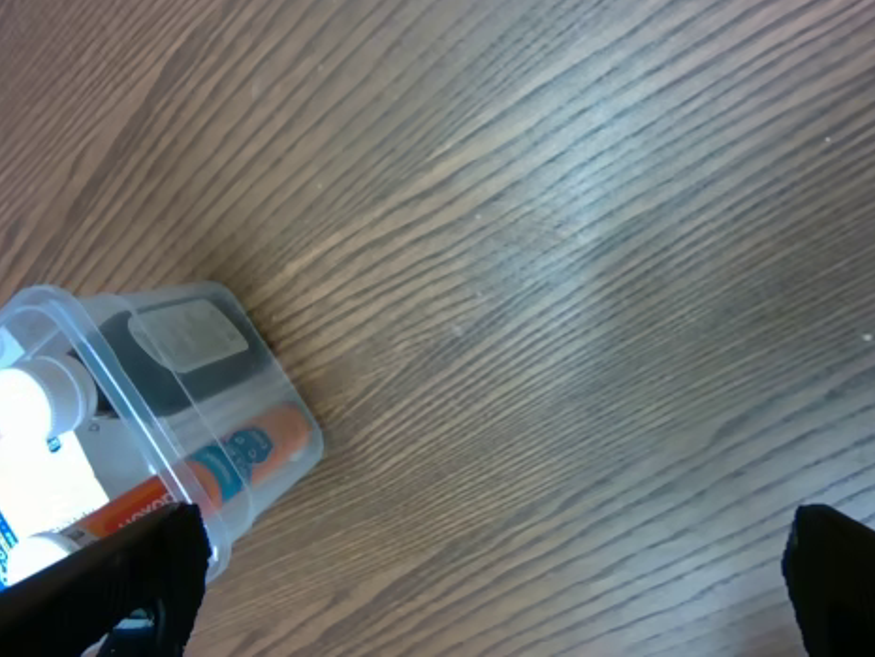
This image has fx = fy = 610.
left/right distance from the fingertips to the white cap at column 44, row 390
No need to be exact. 6 in left
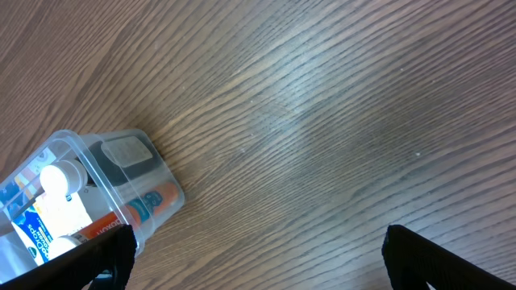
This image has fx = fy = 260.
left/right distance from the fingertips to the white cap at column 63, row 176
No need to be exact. 6 in left
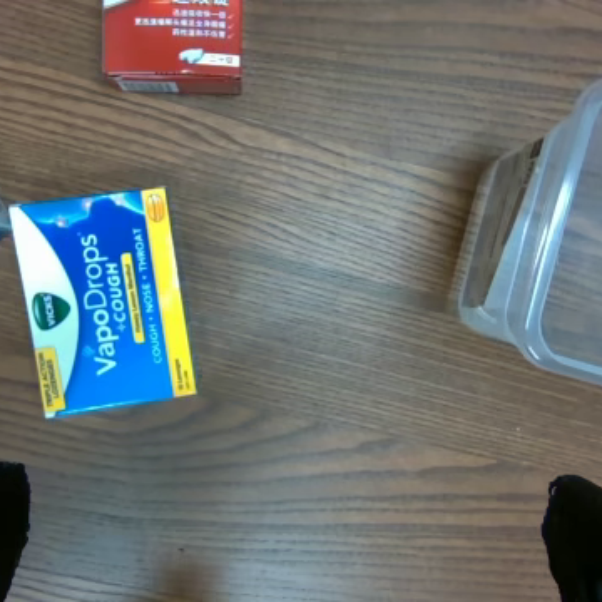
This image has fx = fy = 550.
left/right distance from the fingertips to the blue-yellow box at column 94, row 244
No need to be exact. 4 in left
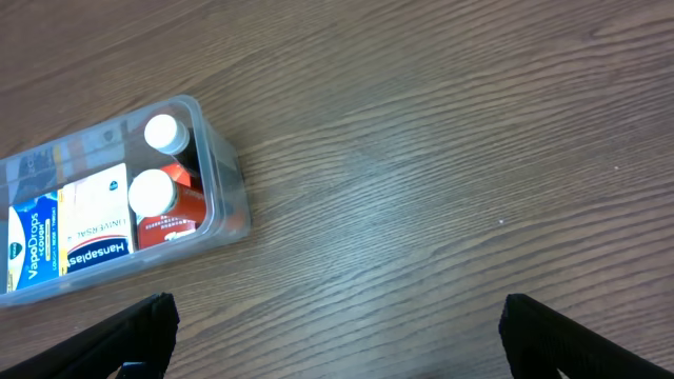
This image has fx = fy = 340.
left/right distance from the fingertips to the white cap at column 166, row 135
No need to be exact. 5 in left
